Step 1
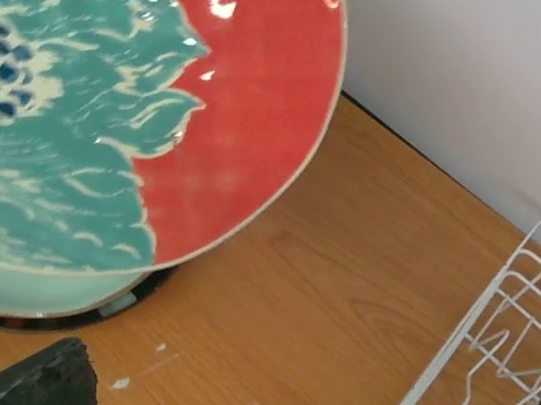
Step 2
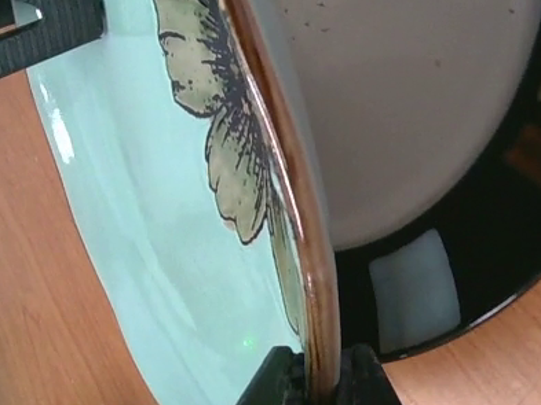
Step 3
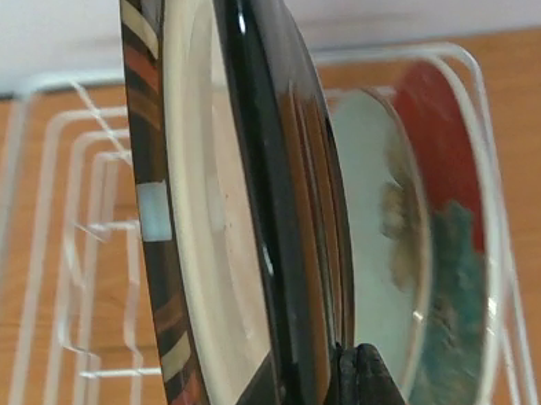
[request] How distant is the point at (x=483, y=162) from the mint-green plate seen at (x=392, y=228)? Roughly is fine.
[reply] 9 centimetres
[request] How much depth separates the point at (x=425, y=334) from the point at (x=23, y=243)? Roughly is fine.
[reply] 23 centimetres
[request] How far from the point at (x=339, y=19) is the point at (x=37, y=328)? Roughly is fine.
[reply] 35 centimetres
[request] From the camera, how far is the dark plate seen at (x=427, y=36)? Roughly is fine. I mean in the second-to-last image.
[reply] 16 centimetres
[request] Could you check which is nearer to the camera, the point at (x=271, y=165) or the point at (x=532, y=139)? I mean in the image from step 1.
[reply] the point at (x=271, y=165)
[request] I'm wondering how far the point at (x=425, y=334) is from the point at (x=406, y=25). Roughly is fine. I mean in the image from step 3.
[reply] 32 centimetres
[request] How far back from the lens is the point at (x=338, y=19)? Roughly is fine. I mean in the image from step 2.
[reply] 18 centimetres
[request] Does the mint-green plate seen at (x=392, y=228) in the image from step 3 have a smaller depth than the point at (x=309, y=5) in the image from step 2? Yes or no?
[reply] no
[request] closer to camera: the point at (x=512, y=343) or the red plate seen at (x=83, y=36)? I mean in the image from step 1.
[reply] the red plate seen at (x=83, y=36)
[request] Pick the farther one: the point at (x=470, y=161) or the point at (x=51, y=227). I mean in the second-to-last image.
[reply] the point at (x=51, y=227)
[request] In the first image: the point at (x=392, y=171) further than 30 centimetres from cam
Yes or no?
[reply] yes
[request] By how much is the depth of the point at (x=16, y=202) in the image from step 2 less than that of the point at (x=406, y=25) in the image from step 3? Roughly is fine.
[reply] 9 centimetres
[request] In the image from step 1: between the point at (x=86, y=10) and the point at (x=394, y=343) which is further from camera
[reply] the point at (x=394, y=343)
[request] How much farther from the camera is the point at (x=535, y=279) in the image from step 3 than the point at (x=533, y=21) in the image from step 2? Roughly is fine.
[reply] 26 centimetres
